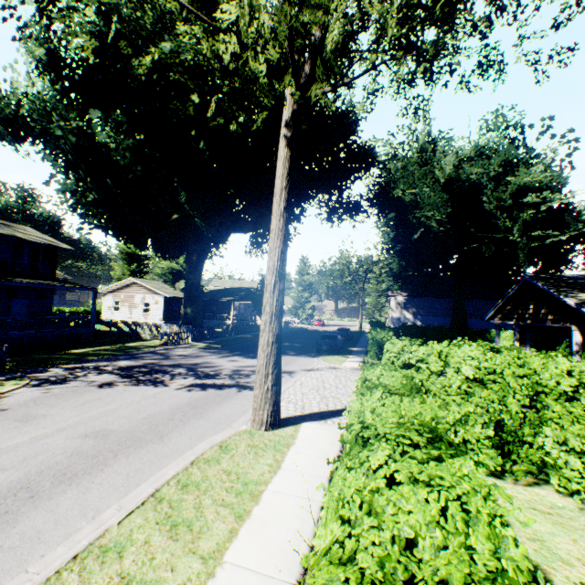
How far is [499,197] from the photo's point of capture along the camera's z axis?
31016mm

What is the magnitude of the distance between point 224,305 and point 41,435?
4698cm

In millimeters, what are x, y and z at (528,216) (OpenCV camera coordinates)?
(23553, -7608, 29156)

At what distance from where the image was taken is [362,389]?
6180 millimetres

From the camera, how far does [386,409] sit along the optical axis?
4910 mm

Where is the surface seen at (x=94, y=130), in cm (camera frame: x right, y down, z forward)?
(-1121, -919, 1656)

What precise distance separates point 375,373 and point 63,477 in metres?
7.37

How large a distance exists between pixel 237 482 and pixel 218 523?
116 cm

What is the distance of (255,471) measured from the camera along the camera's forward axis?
6414 mm

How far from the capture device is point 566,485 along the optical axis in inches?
241

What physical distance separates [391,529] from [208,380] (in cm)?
1294

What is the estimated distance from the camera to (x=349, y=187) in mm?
33219

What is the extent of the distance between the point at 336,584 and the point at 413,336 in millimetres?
42502

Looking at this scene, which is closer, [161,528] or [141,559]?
[141,559]

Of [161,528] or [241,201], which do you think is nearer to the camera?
[161,528]

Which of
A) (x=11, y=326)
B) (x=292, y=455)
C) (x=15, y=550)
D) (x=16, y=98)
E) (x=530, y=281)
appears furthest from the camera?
(x=11, y=326)

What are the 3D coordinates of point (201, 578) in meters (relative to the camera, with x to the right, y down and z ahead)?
(-1.20, 3.76, 3.85)

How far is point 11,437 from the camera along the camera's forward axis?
7551mm

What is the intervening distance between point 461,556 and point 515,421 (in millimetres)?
5931

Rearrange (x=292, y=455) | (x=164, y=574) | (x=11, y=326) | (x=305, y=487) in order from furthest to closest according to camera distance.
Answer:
(x=11, y=326), (x=292, y=455), (x=305, y=487), (x=164, y=574)

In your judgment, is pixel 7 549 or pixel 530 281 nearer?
pixel 7 549

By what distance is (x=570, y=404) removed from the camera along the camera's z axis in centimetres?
602

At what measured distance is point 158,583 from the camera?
12.3 ft
